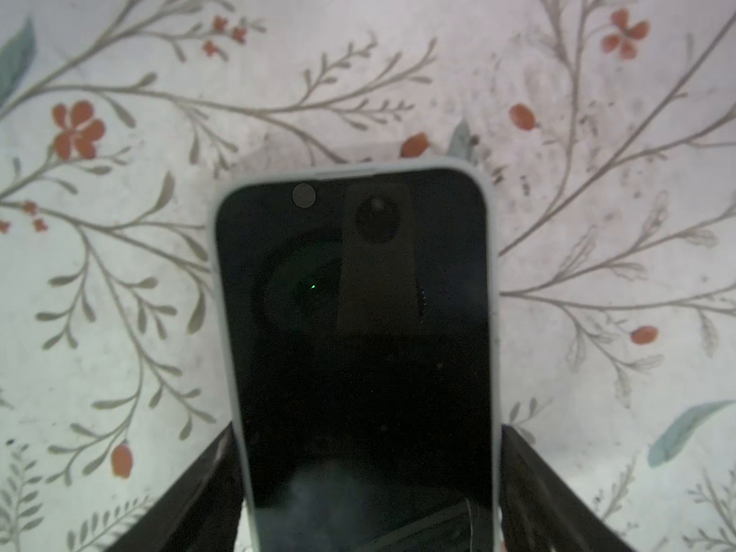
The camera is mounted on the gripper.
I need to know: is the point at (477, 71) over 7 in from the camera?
no
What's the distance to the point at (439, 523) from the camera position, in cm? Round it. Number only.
9
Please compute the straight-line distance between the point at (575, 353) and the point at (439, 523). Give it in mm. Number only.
62
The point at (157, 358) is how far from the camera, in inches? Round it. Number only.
4
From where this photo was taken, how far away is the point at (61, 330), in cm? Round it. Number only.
10
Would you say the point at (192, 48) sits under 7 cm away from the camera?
no
